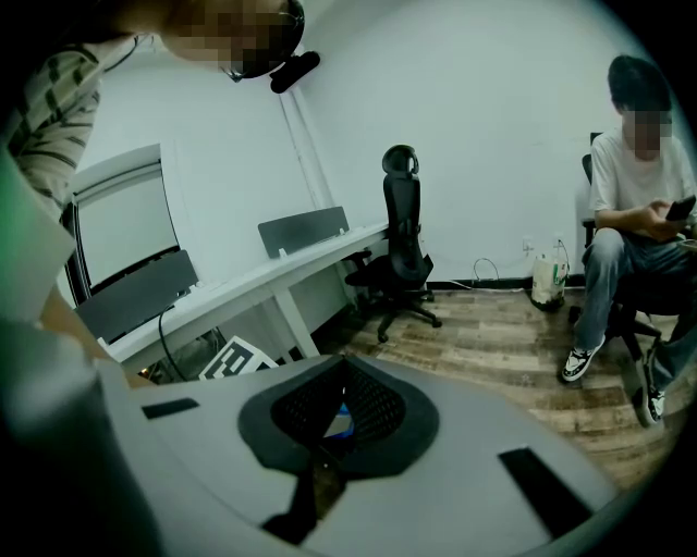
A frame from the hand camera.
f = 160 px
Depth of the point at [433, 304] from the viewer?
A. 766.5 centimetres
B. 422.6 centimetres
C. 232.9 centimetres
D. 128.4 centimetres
D
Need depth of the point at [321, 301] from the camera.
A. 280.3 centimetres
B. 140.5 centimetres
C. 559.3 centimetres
B
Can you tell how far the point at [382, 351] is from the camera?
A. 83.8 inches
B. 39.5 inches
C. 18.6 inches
B
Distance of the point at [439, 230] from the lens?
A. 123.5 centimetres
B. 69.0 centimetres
A
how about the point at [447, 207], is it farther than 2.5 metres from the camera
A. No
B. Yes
A
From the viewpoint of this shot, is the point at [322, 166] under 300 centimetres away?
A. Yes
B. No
A
